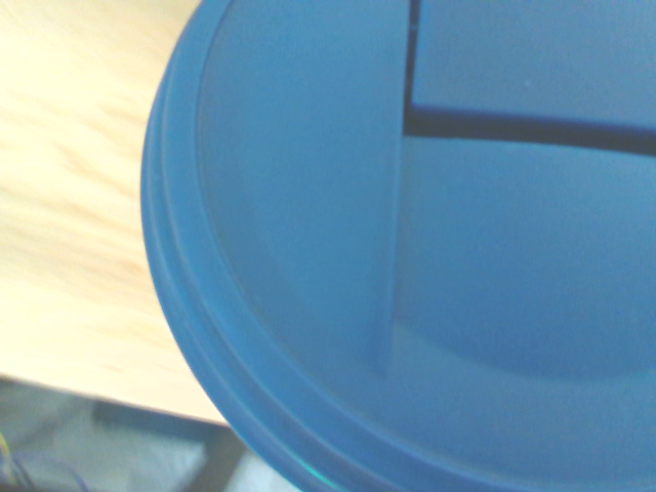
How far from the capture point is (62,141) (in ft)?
1.150

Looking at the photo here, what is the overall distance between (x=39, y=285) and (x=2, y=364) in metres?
0.049

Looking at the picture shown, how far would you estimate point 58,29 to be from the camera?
350mm

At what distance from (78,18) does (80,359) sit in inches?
7.50

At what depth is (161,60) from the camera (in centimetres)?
35.0

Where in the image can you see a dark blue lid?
(410, 255)

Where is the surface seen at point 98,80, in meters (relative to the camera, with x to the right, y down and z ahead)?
(-0.129, -0.089, 0.350)

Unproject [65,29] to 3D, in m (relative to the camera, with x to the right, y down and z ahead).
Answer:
(-0.147, -0.118, 0.350)

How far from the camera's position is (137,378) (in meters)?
0.350

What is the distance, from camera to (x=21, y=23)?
350 mm

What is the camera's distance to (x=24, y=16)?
0.350m

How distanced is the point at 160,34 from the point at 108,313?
15.9 cm

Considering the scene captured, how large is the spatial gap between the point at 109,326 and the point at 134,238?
5.1 centimetres

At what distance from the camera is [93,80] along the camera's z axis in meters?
0.351

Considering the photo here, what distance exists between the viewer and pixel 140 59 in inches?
13.79
